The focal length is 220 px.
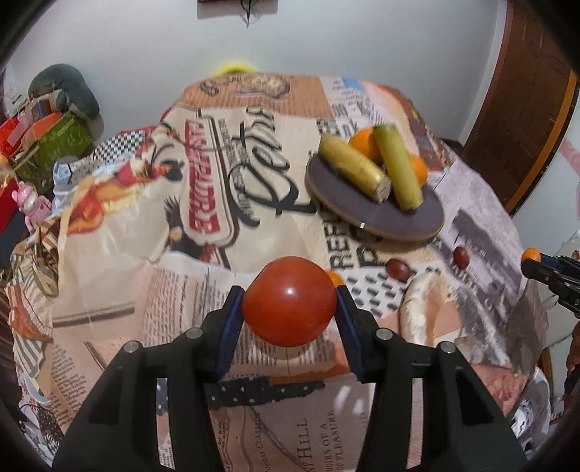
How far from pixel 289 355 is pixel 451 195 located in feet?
1.141

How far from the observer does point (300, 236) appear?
228 mm

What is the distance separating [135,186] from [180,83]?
1.160 meters

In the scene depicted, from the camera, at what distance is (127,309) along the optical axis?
172 millimetres

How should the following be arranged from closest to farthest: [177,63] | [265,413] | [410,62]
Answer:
[265,413] < [177,63] < [410,62]

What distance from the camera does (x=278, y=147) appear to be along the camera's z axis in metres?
0.335

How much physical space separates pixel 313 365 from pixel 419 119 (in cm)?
63.8

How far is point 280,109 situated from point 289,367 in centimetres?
44.3

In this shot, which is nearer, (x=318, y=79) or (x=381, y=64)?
(x=318, y=79)

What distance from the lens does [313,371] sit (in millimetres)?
148

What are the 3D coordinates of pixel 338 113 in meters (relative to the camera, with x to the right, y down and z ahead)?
(0.104, -0.260, 0.427)

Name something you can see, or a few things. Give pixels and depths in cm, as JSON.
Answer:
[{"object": "tomato", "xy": [288, 301], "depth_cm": 9.5}]

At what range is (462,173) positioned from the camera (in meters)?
0.348

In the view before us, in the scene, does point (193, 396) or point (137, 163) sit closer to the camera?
point (193, 396)

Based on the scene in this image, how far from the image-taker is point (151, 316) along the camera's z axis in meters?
0.150

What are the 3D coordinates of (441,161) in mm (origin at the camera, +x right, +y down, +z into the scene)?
(312, -150, 366)

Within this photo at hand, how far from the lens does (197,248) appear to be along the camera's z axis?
7.82 inches

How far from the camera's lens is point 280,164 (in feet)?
1.007
